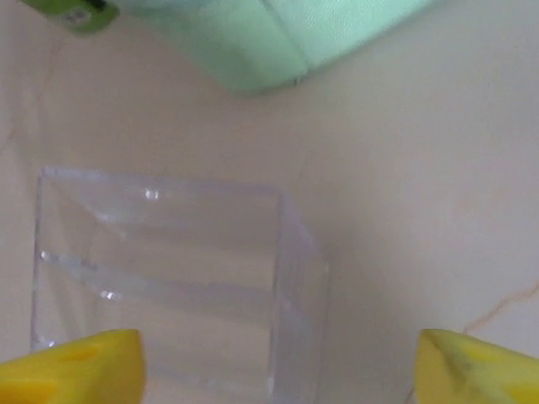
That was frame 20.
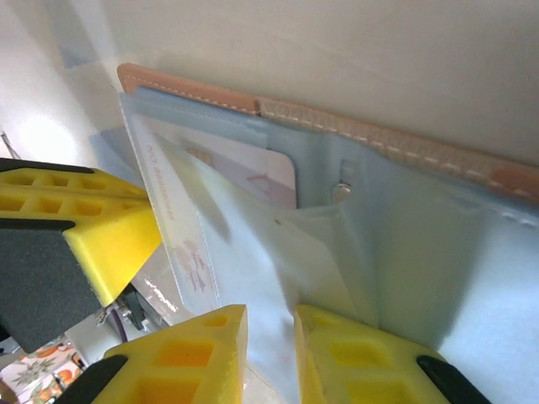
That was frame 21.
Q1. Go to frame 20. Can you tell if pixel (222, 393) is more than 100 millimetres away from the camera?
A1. Yes.

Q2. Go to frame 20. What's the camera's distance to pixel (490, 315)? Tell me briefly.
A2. Approximately 182 millimetres.

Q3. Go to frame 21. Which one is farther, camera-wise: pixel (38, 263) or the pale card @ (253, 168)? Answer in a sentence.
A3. The more distant is pixel (38, 263).

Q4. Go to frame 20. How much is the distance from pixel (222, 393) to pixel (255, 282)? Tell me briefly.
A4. Best guess: 50 millimetres.

